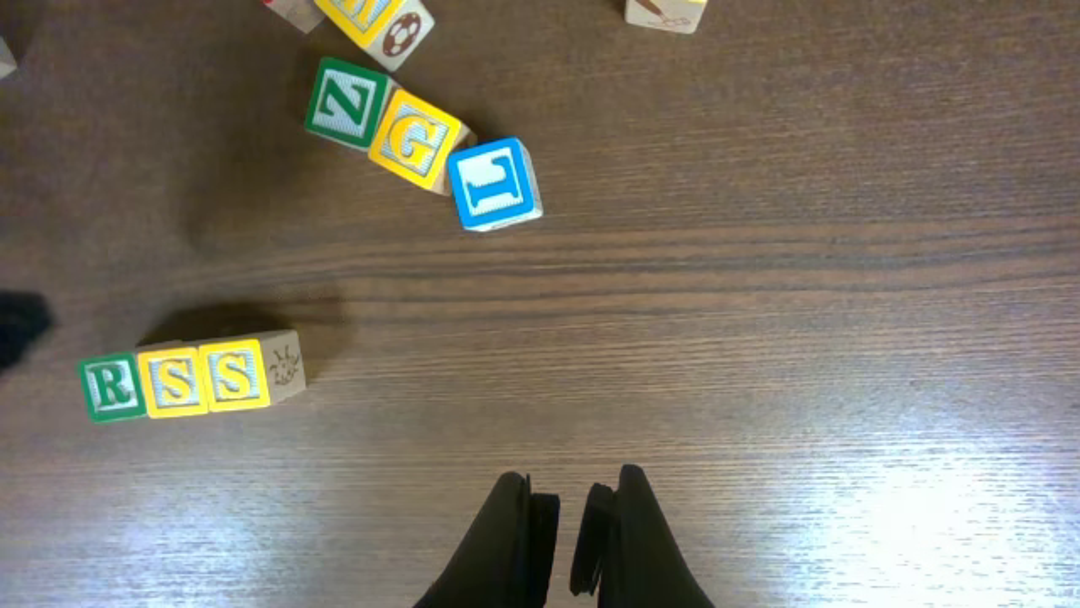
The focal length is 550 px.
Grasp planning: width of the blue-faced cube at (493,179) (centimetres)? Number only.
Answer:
3.3
